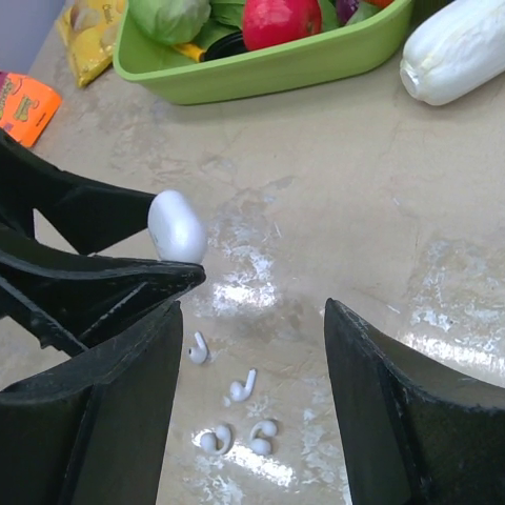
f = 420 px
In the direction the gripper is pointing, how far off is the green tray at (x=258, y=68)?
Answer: About 333 millimetres.
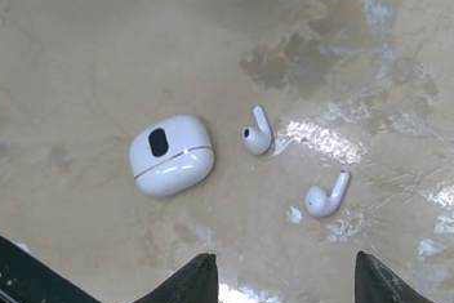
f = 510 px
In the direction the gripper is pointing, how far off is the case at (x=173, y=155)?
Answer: About 135 millimetres.
